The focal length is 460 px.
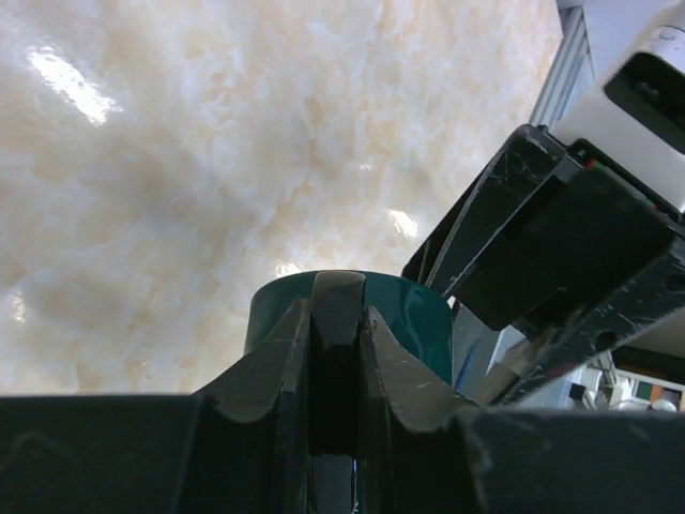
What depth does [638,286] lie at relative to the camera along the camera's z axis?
0.175 metres

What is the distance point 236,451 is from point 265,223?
0.248 m

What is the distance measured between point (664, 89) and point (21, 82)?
0.801ft

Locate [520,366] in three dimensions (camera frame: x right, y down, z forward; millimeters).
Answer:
(76, 47, 199)

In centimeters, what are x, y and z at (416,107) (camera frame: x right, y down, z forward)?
(6.4, -12.9, 40.1)

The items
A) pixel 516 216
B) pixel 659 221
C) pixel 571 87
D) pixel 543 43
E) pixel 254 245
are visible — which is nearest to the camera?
pixel 659 221

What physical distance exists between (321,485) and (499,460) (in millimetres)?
85

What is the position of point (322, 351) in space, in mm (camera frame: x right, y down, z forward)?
(-5, 24, 117)

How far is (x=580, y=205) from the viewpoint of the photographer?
185 millimetres

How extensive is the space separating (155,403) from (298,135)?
0.281m

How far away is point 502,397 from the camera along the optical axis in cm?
19.5

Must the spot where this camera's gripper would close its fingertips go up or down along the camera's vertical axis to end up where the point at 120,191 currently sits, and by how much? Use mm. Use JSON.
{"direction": "up", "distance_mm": 51}

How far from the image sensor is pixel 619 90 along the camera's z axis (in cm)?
17.5

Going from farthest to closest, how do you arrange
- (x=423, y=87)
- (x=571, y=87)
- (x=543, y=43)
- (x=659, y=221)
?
(x=571, y=87), (x=543, y=43), (x=423, y=87), (x=659, y=221)

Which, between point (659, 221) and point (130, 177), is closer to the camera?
point (659, 221)

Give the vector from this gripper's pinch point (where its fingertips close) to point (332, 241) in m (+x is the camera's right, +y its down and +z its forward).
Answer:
(-0.005, -0.031, 0.192)

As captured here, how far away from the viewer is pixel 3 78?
0.181 metres

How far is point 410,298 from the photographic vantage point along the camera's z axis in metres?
0.172

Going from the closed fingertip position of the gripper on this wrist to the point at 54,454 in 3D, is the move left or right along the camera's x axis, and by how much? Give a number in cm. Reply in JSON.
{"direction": "left", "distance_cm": 1.7}

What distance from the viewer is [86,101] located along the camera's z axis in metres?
0.205

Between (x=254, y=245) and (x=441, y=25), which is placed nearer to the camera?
(x=254, y=245)

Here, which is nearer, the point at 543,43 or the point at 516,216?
the point at 516,216

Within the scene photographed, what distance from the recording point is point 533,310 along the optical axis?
0.225 metres

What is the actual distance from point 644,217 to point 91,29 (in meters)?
0.245

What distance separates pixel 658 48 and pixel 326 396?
0.149m

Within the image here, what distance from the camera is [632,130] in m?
0.179

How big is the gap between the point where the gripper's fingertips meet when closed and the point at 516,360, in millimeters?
106
